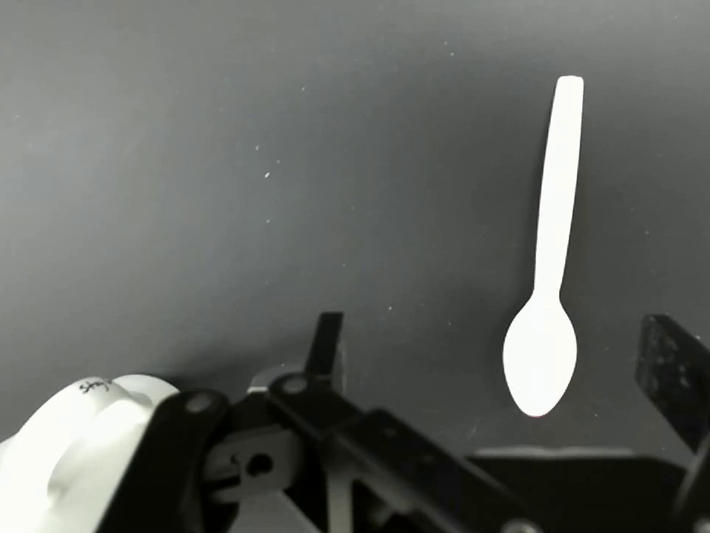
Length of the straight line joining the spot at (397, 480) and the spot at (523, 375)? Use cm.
17.3
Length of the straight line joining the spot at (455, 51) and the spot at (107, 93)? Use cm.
16.5
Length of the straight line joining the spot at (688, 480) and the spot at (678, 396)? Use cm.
6.6
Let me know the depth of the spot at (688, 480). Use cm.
7.5
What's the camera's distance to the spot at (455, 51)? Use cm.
22.4
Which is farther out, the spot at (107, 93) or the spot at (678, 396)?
spot at (107, 93)
